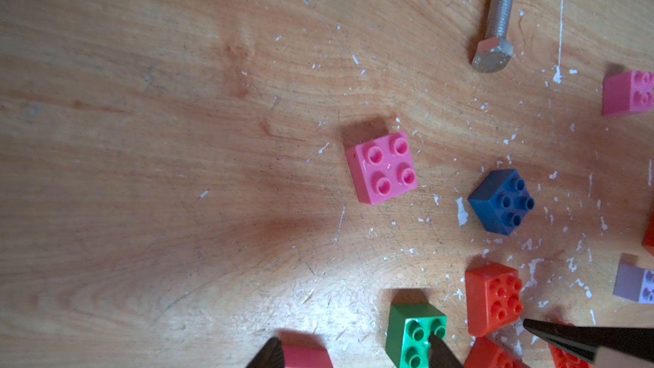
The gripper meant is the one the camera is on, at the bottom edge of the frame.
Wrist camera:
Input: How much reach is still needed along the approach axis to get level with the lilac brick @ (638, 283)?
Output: Approximately 12.1 cm
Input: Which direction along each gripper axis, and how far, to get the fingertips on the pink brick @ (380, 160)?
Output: Right by 1.6 cm, up by 5.2 cm, forward by 6.4 cm
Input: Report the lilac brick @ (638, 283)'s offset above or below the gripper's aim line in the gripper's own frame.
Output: Down by 8.0 cm
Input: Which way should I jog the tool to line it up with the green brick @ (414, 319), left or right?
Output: Right
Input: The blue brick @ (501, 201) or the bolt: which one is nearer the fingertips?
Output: The blue brick
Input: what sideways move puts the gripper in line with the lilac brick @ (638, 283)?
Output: Right by 28.4 cm
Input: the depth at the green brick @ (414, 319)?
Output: Approximately 14.9 cm
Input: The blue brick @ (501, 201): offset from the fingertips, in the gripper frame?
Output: Right by 9.9 cm, up by 2.0 cm, forward by 8.4 cm
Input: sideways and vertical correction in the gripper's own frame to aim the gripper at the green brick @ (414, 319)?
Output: Right by 3.9 cm, down by 3.5 cm
